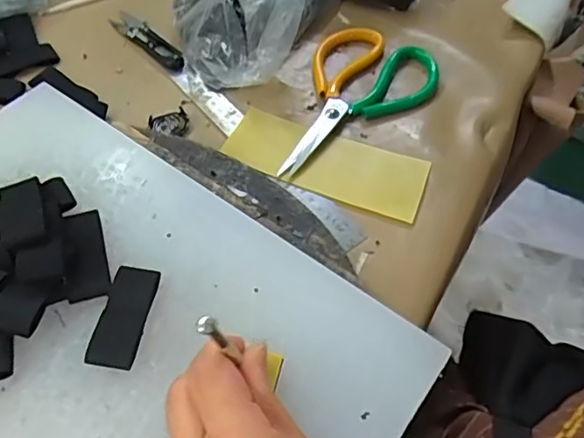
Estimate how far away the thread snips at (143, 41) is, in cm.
53.1
